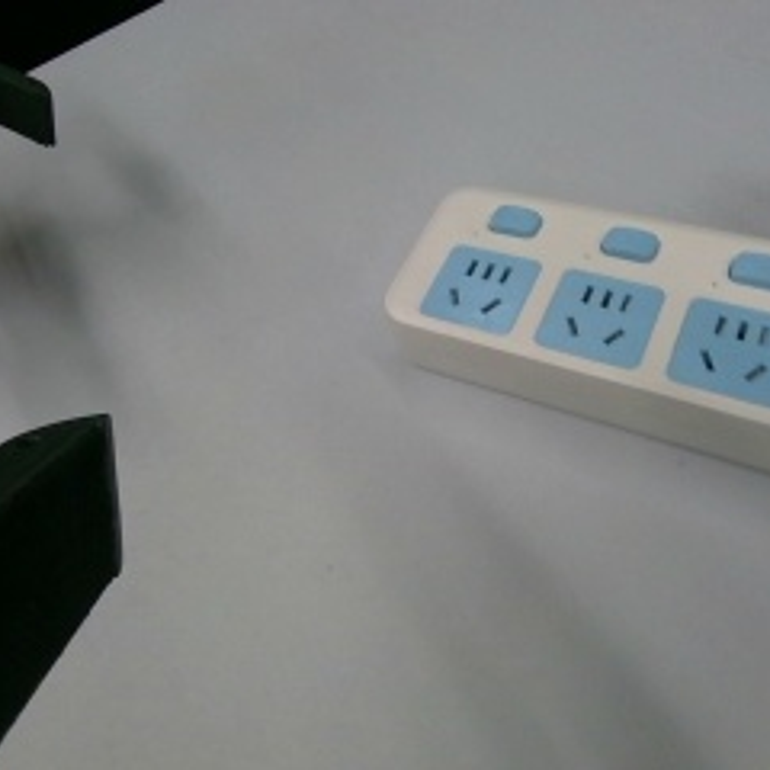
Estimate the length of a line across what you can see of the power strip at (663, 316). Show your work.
Actual size ≈ 7.3 cm
Edge pixels: (642, 432), (681, 227)
Apparent size = √((681 − 642)² + (432 − 227)²) = 209 px
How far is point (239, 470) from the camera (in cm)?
26.1
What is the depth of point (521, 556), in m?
0.221
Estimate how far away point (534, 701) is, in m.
0.198
